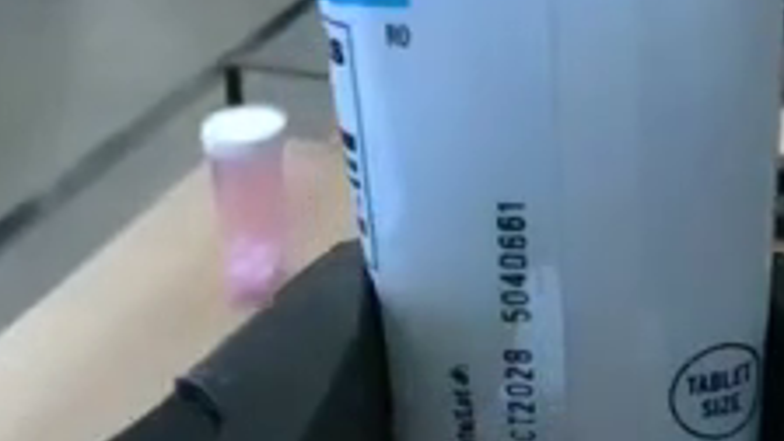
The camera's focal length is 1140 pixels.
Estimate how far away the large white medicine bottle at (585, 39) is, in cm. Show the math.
Real size ≈ 3.3 cm
Endpoints: (329, 45), (780, 36)
Size in the image = √((780 − 329)² + (45 − 36)²) = 451 px
Depth = focal length × real size / size in the image = 1140 × 3.3 / 451 = 8.3 cm
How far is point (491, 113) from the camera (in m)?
0.082
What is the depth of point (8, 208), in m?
2.414
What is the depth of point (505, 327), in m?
0.087
